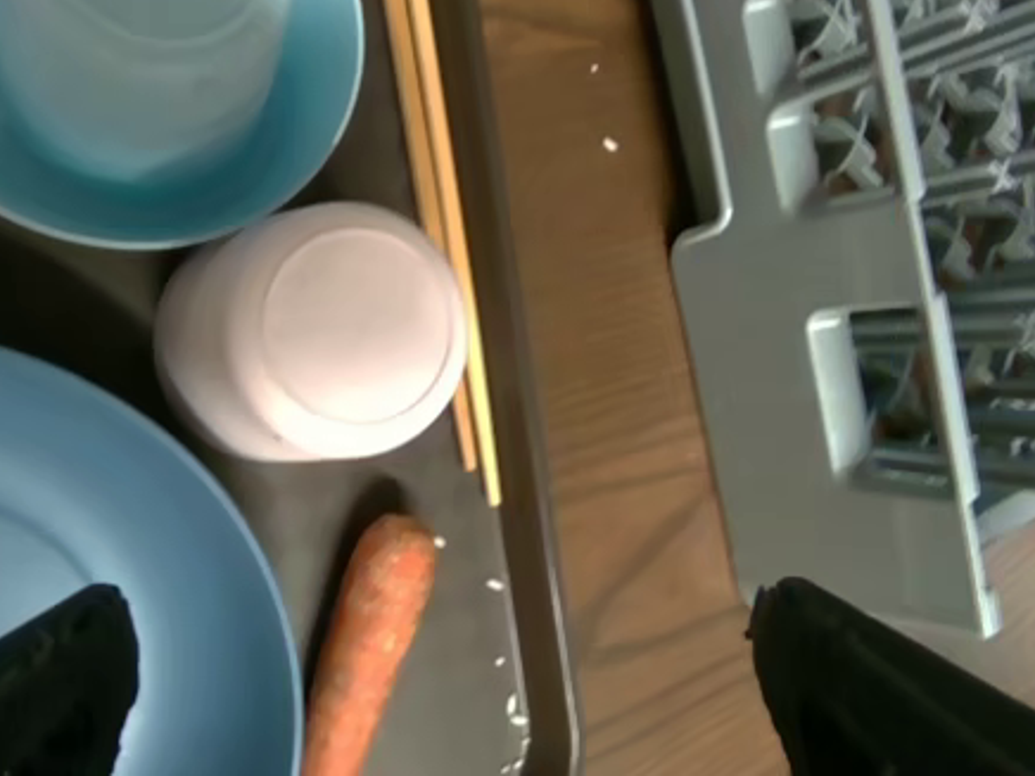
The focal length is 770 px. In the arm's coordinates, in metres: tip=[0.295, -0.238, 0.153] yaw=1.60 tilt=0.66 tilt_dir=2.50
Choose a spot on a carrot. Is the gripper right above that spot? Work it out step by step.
Carrot: at (390, 577)
Spot straight below the gripper: (215, 477)
Error right in the image ≈ 0.047 m
Error up in the image ≈ -0.029 m
Image right, in the arm's axes = (cos(yaw), sin(yaw)) = (cos(1.60), sin(1.60)) = (-0.029, 1.000)
Image up, in the arm's axes = (-sin(yaw), cos(yaw)) = (-1.000, -0.029)
Move = error right · image right + error up · image up = 0.047 · (-0.029, 1.000) + (-0.029) · (-1.000, -0.029) = (0.028, 0.048) m
New position = tip + move = (0.295, -0.238) + (0.028, 0.048) = (0.323, -0.190) m
Distance to move = √(0.028² + 0.048²) = 0.056 m
Lined up (within 0.02 m)? 0.056 ≥ 0.02, so no
